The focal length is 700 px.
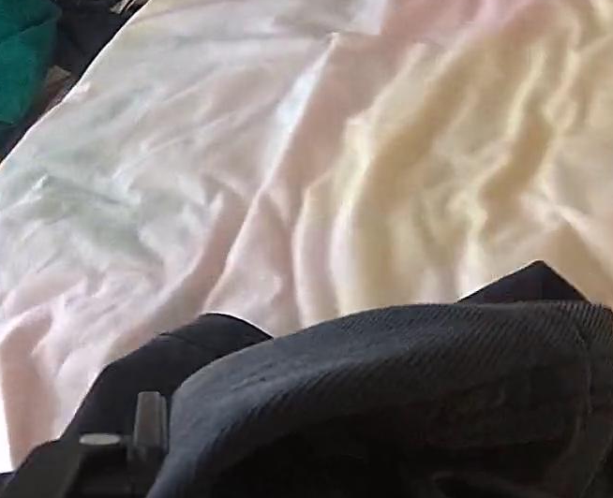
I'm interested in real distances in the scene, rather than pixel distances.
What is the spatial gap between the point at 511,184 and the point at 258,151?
0.530 feet

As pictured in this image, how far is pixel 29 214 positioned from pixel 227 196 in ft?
0.551

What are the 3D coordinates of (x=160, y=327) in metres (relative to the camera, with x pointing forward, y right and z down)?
(0.365, -0.077, 0.042)

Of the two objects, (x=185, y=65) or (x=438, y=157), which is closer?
(x=438, y=157)

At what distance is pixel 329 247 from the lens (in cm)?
35.0

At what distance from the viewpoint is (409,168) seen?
1.183 feet

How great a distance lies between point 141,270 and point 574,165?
0.247 m

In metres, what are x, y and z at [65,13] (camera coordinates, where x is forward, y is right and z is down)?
(1.029, -0.376, -0.382)

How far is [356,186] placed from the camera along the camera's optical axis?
364 millimetres

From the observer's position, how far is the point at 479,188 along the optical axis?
1.092 feet

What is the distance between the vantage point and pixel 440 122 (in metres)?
0.369

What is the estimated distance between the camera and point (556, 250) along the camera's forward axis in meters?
0.294

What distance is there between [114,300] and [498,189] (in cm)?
22.1

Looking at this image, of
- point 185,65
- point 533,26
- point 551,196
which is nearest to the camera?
point 551,196

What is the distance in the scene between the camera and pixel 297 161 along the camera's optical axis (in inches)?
15.68

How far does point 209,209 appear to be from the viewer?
409mm

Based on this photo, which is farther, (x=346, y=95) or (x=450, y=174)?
(x=346, y=95)

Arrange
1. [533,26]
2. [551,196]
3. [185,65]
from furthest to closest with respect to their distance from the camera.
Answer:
[185,65] → [533,26] → [551,196]

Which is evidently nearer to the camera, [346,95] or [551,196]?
[551,196]

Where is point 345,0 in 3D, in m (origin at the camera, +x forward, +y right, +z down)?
(0.471, 0.032, -0.173)

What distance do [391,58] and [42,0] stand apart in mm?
793

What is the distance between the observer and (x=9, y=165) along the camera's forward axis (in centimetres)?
53.2

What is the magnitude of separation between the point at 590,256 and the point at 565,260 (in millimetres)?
12
